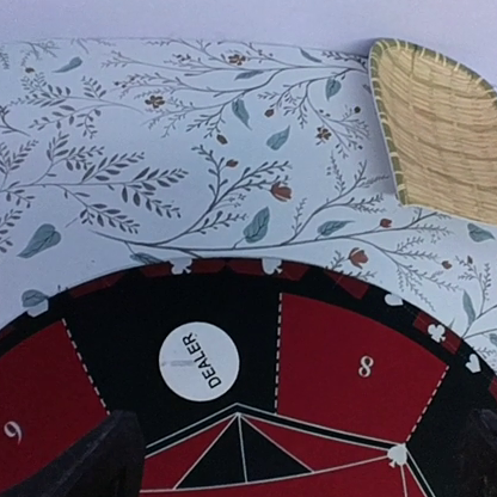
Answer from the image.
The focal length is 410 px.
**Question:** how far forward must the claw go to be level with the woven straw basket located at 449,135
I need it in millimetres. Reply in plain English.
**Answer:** Only counting the approach direction, the woven straw basket located at 449,135 is forward of the fingertip plane by 323mm.

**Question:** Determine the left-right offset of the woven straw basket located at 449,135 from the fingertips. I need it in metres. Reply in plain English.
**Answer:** Lining my fingers up with the woven straw basket located at 449,135 takes a sideways move of 0.146m right.

